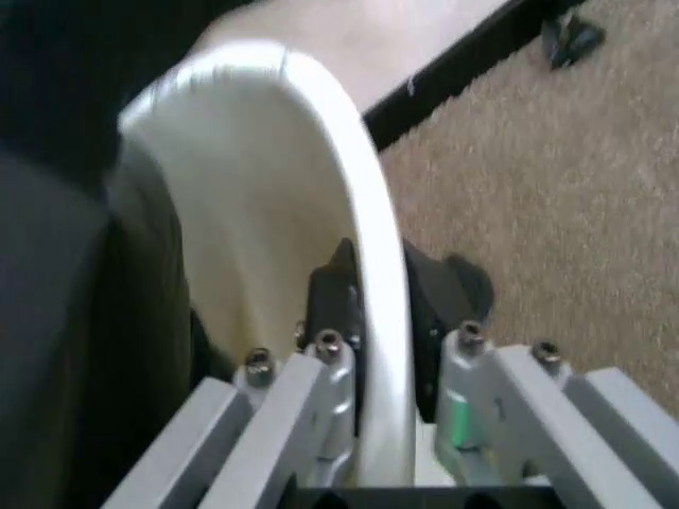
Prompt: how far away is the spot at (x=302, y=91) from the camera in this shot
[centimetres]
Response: I'd estimate 13.6 centimetres.

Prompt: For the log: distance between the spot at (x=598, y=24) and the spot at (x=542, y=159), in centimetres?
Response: About 13.4 centimetres, straight-line.

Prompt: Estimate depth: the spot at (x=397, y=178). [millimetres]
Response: 437 millimetres from the camera.

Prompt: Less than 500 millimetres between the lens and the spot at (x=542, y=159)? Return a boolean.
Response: true

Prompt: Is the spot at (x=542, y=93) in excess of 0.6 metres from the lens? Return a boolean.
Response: false

